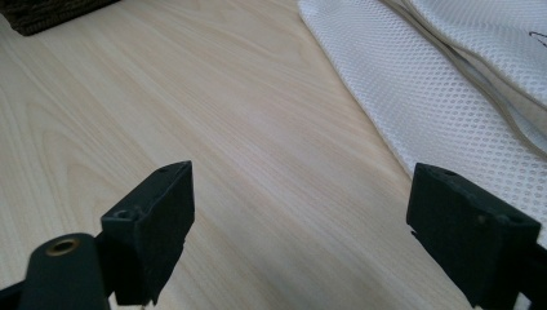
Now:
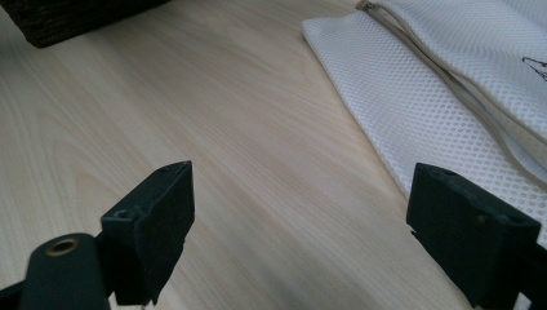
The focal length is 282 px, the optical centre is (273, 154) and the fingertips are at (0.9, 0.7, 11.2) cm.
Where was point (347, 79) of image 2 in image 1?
[346, 59]
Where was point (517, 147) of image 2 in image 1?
[526, 124]
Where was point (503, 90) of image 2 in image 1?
[511, 64]
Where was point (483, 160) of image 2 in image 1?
[489, 138]
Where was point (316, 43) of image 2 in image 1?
[313, 23]
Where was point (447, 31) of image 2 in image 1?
[450, 6]
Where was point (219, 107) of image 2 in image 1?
[214, 91]
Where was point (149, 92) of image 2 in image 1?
[140, 78]
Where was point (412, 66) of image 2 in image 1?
[414, 43]
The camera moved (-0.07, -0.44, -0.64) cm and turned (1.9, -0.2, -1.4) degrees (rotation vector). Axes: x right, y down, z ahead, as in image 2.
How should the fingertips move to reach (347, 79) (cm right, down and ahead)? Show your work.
Same point in image 1: (346, 59)
Lens distortion: small
Corrected for the turn = (346, 59) rotated by (-1.9, 0.2, 1.4) degrees = (348, 71)
Parallax in y = 71 - 79 = -8 px, too small to triangulate
Depth ≈ 20.9 cm
Right of the camera = (x - centre x) × depth / focal length = (347 - 273) × 20.9 / 282 = 5.5 cm
Down from the camera = (y - centre y) × depth / focal length = (79 - 154) × 20.9 / 282 = -5.6 cm
From the fingertips = (right, down, depth) - fingertips = (5.5, -5.6, 20.9) - (0.9, 0.7, 11.2) = (4.6, -6.3, 9.7) cm
Between the fingers? no
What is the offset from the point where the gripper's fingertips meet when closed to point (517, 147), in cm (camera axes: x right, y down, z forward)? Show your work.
Same point in image 1: (526, 124)
Lens distortion: small, but the parallax is too slight for a reliable depth
Depth ≈ 15.2 cm
Right of the camera ≈ 13.4 cm
Down from the camera ≈ -0.4 cm
From the fingertips = (right, down, depth) - fingertips = (13.4, -0.4, 15.2) - (0.9, 0.7, 11.2) = (12.5, -1.1, 4.0) cm
Between the fingers? no
